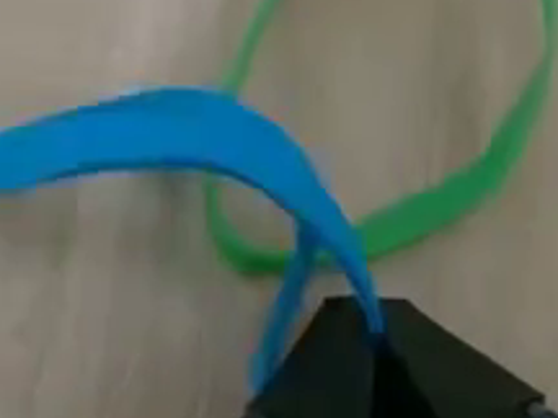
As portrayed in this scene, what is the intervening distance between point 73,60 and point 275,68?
28mm

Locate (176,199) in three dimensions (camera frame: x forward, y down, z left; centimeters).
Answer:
(11.1, -0.1, 1.3)

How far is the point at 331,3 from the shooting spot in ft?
0.400

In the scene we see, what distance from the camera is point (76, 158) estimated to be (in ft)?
0.345

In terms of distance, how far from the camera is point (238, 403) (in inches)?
4.16

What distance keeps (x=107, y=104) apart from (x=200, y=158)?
15 millimetres

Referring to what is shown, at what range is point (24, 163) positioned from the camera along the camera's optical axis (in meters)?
0.105

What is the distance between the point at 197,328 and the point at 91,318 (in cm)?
1.3

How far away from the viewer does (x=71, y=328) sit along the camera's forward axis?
0.343 ft

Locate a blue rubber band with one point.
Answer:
[156, 158]

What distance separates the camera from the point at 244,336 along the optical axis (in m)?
0.108

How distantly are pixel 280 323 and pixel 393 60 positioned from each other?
0.139ft

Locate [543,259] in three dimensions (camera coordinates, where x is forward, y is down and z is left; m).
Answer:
(0.118, 0.007, -0.037)

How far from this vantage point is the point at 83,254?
10.7 cm

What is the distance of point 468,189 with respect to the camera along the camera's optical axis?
0.386 ft

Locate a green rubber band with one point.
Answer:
(494,42)
